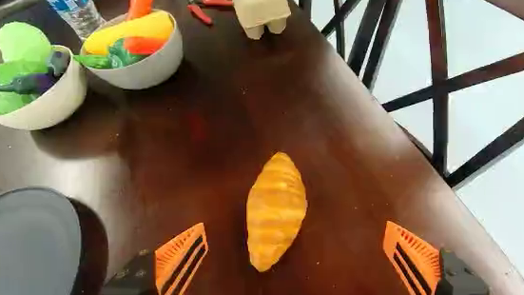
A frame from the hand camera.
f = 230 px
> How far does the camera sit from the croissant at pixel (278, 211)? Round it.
It's roughly 24 cm from the lens.
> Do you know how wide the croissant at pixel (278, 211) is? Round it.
Just about 7 cm.
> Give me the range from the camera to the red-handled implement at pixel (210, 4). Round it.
It's roughly 51 cm from the lens.
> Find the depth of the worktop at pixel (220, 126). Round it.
35 cm, roughly.
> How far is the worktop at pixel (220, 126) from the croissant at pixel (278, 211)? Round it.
19 cm or so.
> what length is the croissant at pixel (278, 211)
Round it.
close to 12 cm
